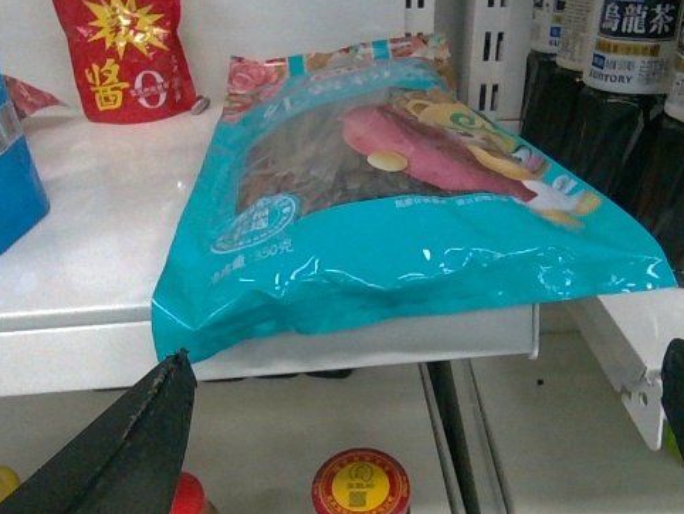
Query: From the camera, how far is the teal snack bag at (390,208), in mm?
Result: Estimated at 239 mm.
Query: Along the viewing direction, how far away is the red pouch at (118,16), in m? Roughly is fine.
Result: The red pouch at (118,16) sits about 0.46 m away.
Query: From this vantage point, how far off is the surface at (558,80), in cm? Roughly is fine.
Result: 44 cm.
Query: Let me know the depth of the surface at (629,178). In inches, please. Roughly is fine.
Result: Somewhere near 15 in.
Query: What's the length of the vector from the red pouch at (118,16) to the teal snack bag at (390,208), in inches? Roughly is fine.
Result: My estimate is 14 in.
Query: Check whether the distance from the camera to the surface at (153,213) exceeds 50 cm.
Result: no
